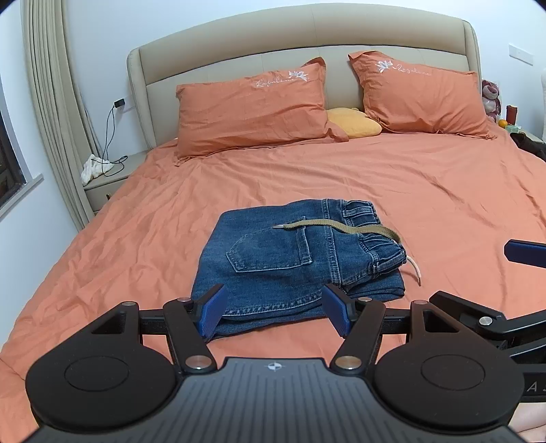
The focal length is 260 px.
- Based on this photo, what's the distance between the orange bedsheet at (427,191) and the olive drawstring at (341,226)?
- Roughly 33.0 centimeters
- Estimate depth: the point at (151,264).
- Roughly 46.8 centimeters
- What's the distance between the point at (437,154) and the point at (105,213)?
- Roughly 110.6 centimeters
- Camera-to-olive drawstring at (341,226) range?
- Roughly 38.9 centimeters
